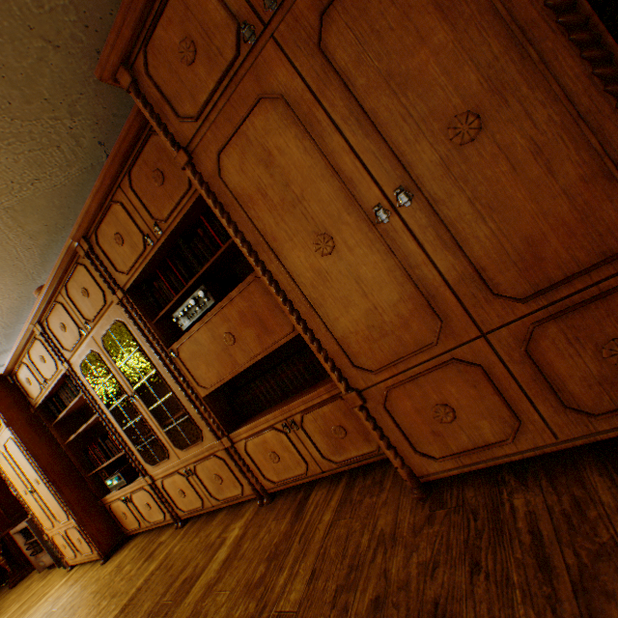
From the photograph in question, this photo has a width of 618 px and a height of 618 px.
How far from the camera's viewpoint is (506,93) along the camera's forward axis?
947 mm

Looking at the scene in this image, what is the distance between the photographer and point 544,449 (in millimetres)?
1217

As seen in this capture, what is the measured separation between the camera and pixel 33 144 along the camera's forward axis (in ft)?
7.41

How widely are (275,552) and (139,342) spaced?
5.96 feet

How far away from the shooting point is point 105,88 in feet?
7.32

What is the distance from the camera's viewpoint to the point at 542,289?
3.47 feet

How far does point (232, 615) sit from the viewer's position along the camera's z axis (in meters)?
1.59

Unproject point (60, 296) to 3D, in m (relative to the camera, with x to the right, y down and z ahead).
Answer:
(-2.27, -0.11, 2.83)

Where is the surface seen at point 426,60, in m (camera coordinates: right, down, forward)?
(0.38, -0.81, 1.00)

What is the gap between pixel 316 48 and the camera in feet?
3.65

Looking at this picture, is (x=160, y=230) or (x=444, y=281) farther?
(x=160, y=230)

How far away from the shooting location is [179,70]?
4.51ft

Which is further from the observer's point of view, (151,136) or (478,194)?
(151,136)

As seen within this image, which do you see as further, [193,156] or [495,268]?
[193,156]

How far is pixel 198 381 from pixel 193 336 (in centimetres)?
38

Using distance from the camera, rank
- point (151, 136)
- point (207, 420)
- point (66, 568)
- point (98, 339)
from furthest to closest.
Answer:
point (66, 568) > point (98, 339) > point (207, 420) > point (151, 136)

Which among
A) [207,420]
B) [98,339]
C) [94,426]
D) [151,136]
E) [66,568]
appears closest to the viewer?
[151,136]

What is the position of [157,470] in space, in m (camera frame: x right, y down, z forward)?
(-1.49, 1.59, 3.04)

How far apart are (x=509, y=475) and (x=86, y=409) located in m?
4.68

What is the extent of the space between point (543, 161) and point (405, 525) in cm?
154

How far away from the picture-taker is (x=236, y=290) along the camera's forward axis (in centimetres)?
195

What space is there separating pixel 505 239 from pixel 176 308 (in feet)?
7.30

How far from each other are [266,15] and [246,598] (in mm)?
2682
